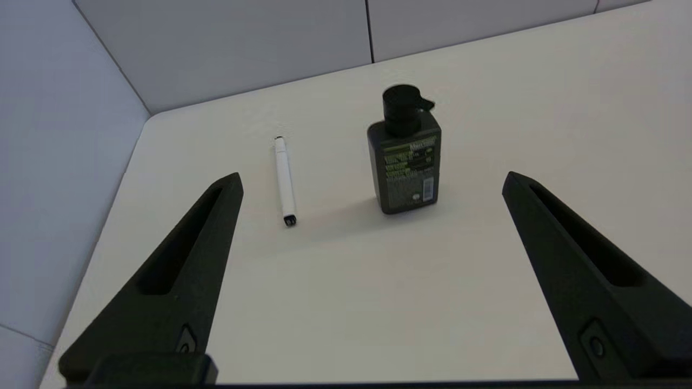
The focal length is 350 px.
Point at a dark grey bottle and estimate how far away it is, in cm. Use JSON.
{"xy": [404, 154], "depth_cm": 31.9}
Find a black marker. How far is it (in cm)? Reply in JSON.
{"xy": [284, 181], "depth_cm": 43.1}
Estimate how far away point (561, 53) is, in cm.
53.8
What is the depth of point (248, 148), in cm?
50.3
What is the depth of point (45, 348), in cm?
34.1
